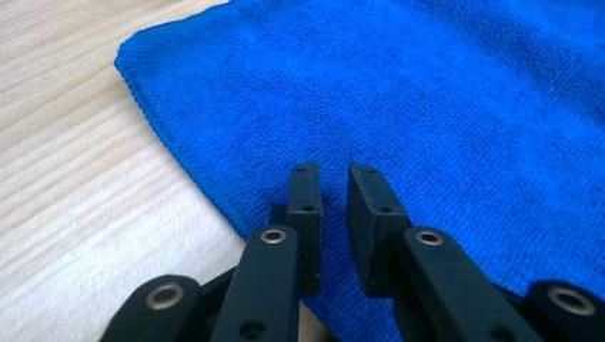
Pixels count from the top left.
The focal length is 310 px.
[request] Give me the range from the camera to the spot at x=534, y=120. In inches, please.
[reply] About 5.0 in from the camera.
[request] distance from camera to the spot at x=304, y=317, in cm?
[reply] Roughly 8.5 cm.
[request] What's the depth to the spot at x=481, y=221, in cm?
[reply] Around 10.0 cm.
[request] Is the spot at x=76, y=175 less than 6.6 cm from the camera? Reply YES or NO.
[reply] NO
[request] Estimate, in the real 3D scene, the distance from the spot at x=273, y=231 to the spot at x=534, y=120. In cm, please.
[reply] It's about 12.3 cm.
